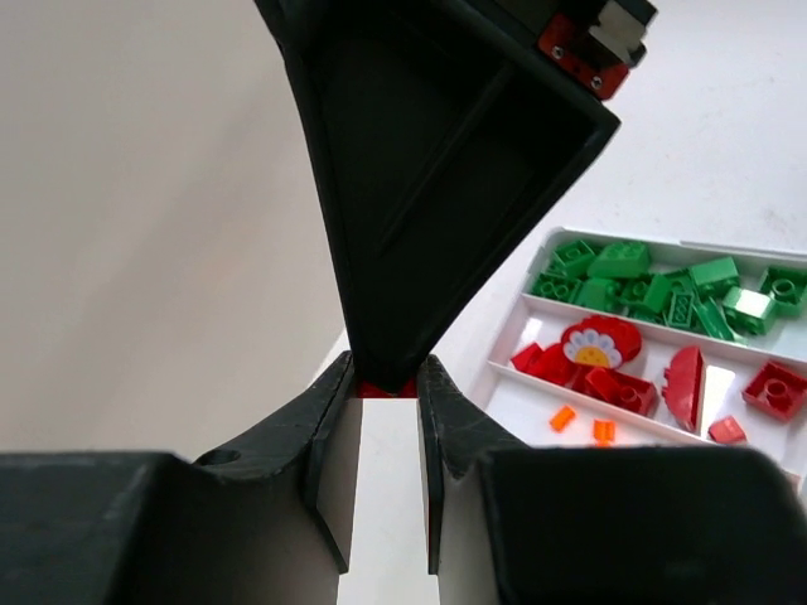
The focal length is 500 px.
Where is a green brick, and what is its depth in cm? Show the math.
Pixel: (749, 309)
Edge pixels: (743, 330), (754, 291)
Size in pixels = √((754 − 743)² + (330 − 291)²) = 41 px
True size ≈ 3.2 cm
Depth = focal length × true size / size in pixels = 500 × 3.2 / 41 = 39.0 cm
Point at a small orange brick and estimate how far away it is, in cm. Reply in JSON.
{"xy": [568, 415], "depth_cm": 45.3}
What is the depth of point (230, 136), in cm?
53.8
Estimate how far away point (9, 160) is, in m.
0.421
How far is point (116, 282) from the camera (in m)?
0.501
